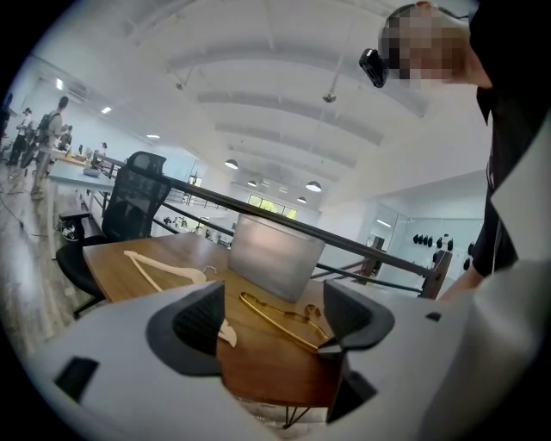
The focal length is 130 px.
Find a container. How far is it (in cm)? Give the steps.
Location: (271, 257)
Edges: (232, 242), (311, 273)
Apparent span = √((311 - 232)² + (273 - 242)²) = 85 px
Physical span ≈ 31.7 cm
Distance = focal length × physical span / apparent span = 130 × 31.7 / 85 = 48.5 cm
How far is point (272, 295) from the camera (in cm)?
43.2
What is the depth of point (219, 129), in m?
4.251
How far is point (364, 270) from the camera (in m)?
2.108
